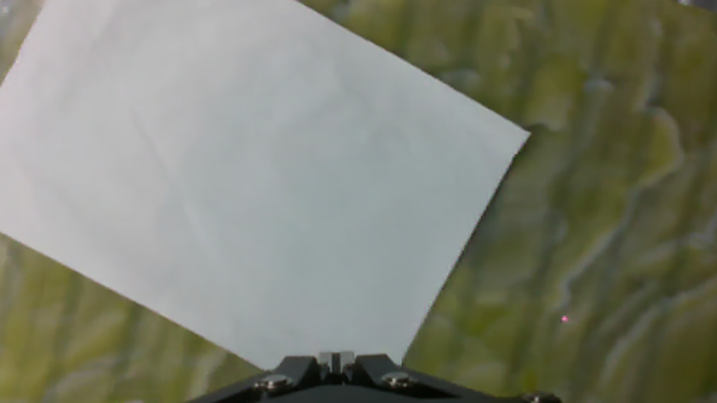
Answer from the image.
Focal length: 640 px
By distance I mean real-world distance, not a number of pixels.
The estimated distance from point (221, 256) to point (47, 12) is 183 millimetres.
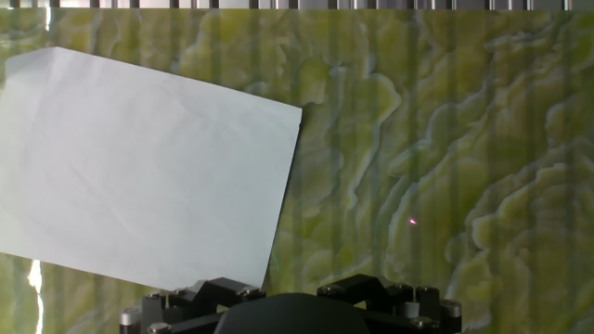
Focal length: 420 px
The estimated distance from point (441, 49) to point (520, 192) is 166 millimetres.
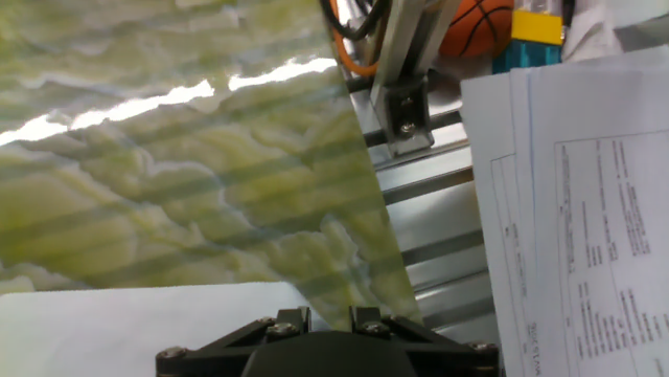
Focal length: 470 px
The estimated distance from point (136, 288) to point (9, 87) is 155 millimetres.
